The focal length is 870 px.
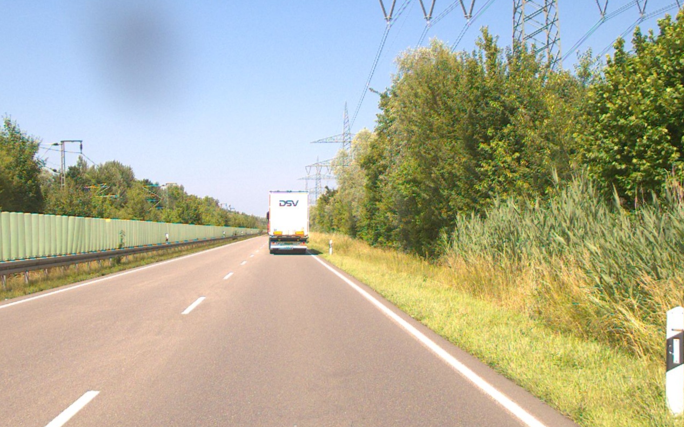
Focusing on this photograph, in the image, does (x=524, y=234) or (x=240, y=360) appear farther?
(x=524, y=234)

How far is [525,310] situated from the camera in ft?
52.3

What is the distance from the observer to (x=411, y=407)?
752cm

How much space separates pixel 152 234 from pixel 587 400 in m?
41.6

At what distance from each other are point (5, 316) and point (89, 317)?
1.60 metres

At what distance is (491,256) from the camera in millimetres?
19222

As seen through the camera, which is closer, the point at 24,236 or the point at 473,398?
the point at 473,398

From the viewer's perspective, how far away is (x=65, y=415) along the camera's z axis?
7.01 m

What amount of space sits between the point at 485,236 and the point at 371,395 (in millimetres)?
13883

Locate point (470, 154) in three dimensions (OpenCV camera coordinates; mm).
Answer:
(4829, -2114, 33273)

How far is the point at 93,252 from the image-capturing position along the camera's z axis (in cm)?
3090

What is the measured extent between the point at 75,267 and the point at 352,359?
2160 cm

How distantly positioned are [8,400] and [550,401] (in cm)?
485

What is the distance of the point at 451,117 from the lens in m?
38.0

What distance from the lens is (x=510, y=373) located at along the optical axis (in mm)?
9331

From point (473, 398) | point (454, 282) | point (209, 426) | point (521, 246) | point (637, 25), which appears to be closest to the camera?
point (209, 426)

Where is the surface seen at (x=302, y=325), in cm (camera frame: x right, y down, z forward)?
(-62, 170, 1384)

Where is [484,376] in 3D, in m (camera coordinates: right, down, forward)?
(1.49, 1.62, 9.18)

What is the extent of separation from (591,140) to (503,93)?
1085 centimetres

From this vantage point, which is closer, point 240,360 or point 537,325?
point 240,360

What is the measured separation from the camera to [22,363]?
9.90 metres

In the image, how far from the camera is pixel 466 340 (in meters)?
11.8

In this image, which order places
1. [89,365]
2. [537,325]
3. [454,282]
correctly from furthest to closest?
1. [454,282]
2. [537,325]
3. [89,365]
